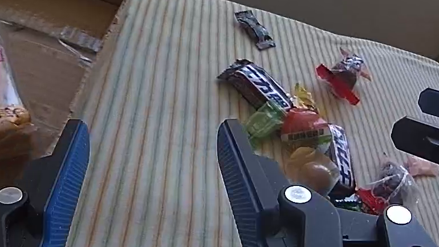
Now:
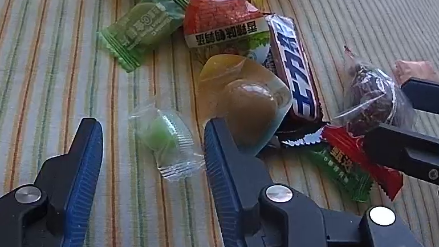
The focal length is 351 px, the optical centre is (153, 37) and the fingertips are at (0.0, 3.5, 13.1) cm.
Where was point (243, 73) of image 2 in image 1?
[314, 158]
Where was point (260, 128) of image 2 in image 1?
[322, 188]
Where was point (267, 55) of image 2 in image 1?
[327, 148]
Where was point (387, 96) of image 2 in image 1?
[400, 178]
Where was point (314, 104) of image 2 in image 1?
[351, 179]
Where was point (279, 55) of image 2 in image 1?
[334, 149]
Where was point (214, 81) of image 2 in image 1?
[296, 162]
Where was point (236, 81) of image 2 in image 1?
[309, 162]
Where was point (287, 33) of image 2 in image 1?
[339, 136]
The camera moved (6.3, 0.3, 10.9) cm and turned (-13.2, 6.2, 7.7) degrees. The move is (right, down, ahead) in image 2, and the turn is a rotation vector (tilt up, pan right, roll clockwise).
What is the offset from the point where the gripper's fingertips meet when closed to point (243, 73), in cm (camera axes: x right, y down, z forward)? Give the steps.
In image 1: (314, 158)
Lens distortion: too large to triangulate
Depth by eye ~ 15.1 cm
Right of the camera = (x - centre x) * depth / focal length = (243 - 153) * 15.1 / 351 = 3.9 cm
Down from the camera = (y - centre y) * depth / focal length = (73 - 37) * 15.1 / 351 = 1.5 cm
From the fingertips = (right, down, depth) - fingertips = (3.9, 1.5, 15.1) - (0.0, 3.5, 13.1) = (3.9, -2.0, 2.0) cm
Between the fingers? no
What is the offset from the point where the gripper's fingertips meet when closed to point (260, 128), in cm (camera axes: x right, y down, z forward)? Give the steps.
In image 1: (322, 188)
Lens distortion: too large to triangulate
Depth by eye ~ 13.4 cm
Right of the camera ~ 4.3 cm
Down from the camera ~ 3.6 cm
From the fingertips = (right, down, depth) - fingertips = (4.3, 3.6, 13.4) - (0.0, 3.5, 13.1) = (4.3, 0.1, 0.3) cm
Between the fingers? maybe
